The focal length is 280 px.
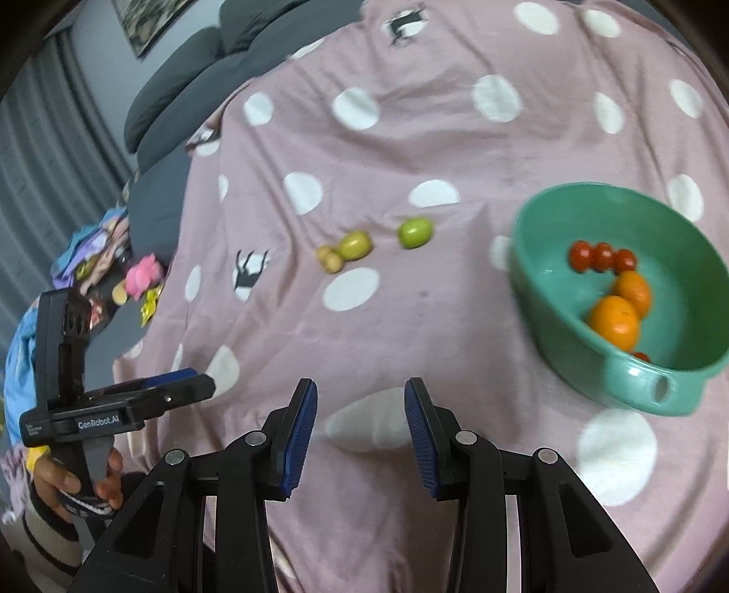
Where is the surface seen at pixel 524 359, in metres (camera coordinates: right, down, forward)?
(0.100, 0.029, 0.152)

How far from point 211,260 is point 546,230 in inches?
19.28

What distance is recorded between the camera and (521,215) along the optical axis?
177 mm

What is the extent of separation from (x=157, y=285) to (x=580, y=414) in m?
0.906

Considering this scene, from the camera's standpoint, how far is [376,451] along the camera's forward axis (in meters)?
0.155

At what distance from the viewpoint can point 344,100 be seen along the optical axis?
32.3 cm

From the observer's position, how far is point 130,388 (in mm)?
177

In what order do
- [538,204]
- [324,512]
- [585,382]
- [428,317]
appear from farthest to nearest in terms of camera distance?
[428,317] → [538,204] → [324,512] → [585,382]

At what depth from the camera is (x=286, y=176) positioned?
387 mm

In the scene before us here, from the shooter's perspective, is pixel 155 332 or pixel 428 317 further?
pixel 155 332

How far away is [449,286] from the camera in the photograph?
0.869 feet

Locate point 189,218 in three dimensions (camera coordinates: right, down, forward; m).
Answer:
(-0.361, -0.194, 0.478)

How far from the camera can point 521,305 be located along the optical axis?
0.178 m

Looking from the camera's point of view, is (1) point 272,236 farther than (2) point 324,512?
Yes

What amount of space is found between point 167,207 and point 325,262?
0.545 meters

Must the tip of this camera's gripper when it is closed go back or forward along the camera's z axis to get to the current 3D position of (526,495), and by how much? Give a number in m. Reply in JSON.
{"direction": "back", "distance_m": 0.070}

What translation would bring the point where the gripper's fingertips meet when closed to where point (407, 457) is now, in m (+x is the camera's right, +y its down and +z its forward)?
(0.024, 0.048, 0.019)

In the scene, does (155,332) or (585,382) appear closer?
(585,382)

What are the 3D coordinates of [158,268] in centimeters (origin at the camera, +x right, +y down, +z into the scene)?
(-58.4, -12.5, 63.8)

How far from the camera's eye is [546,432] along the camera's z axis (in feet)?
0.457

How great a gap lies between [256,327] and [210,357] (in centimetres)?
8.6

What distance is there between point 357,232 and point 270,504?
1.019ft

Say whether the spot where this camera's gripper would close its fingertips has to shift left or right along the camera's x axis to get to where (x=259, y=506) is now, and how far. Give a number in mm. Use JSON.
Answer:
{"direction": "left", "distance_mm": 26}

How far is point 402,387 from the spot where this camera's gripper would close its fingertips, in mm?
80

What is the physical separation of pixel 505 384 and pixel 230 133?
568 millimetres

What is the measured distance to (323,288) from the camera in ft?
1.126

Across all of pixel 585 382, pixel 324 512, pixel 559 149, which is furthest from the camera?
pixel 559 149
